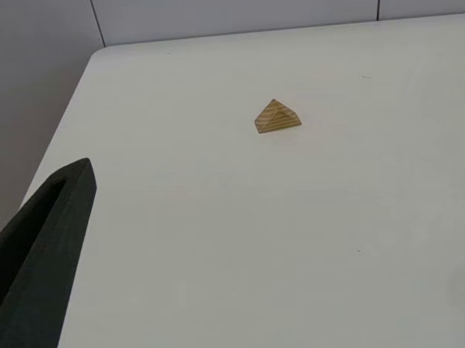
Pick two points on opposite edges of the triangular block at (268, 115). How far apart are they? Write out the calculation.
True span ≈ 4.2 cm
Edges: (255, 118), (292, 110)
Apparent span = √((292 − 255)² + (118 − 110)²) = 38 px
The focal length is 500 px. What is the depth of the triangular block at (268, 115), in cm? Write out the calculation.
Depth = focal length × true span / apparent span = 500 × 4.2 / 38 = 55.3 cm
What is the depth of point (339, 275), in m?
0.395
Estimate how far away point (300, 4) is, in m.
0.692
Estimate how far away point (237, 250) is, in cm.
42.1
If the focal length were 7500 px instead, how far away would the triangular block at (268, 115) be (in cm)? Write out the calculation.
Depth = focal length × true span / apparent span = 7500 × 4.2 / 38 = 828.9 cm
